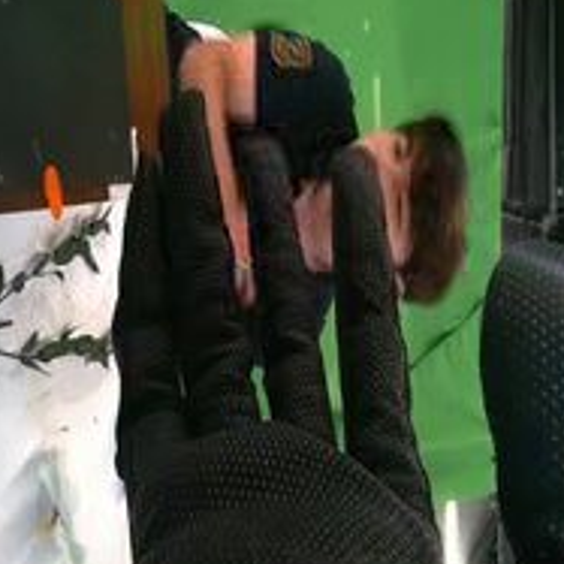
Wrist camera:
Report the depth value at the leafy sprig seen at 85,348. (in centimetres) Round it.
25 cm

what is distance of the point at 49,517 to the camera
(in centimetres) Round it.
20 cm

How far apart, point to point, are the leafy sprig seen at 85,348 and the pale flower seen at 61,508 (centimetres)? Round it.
6 cm

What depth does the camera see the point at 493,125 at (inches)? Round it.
52 in

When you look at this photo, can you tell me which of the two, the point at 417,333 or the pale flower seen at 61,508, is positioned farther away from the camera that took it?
The point at 417,333

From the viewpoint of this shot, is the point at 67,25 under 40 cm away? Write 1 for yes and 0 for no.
1

